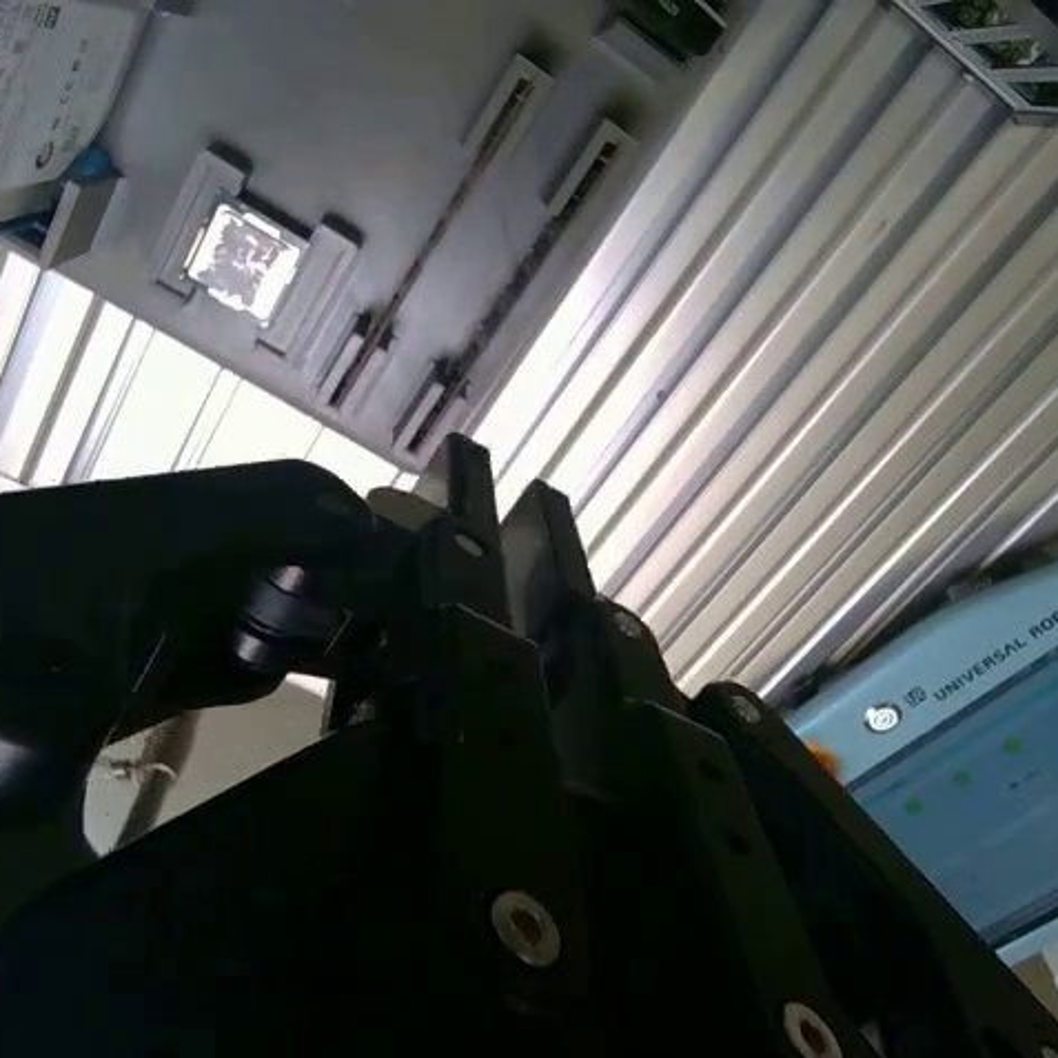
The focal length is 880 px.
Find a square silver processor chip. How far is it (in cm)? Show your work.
Pixel: (245, 256)
Edge pixels: (200, 237), (288, 285)
Apparent size = sqrt((288 - 200)**2 + (285 - 237)**2) = 100 px
True size ~ 3.6 cm
Depth = focal length * true size / apparent size = 880 * 3.6 / 100 = 31.7 cm
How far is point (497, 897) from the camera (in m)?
0.06
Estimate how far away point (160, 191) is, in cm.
32.4
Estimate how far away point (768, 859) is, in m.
0.08
